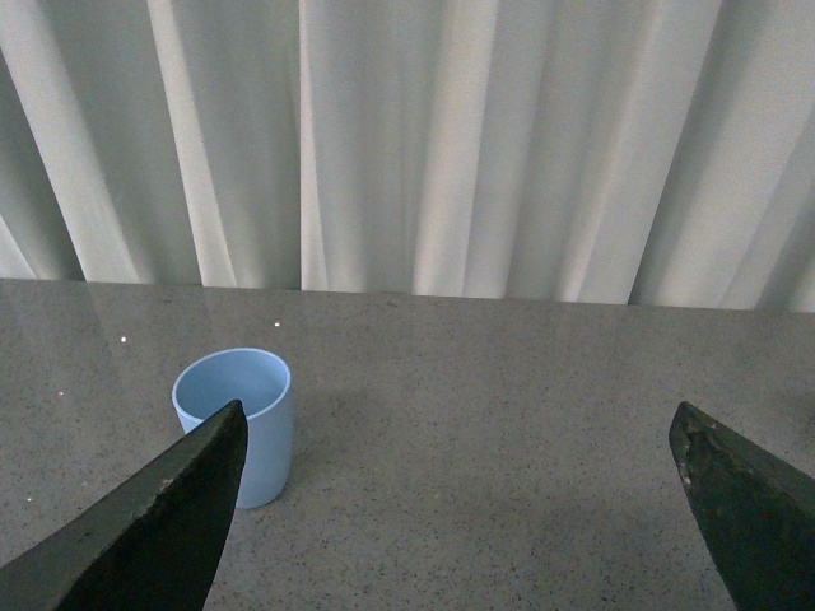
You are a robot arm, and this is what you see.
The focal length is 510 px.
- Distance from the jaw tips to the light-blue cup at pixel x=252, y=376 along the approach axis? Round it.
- Something like 9 in.
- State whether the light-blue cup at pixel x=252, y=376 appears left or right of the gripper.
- I'm going with left.
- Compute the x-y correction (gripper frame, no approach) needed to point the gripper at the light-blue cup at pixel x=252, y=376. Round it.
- It's 5 in left and 7 in down in the gripper's frame.
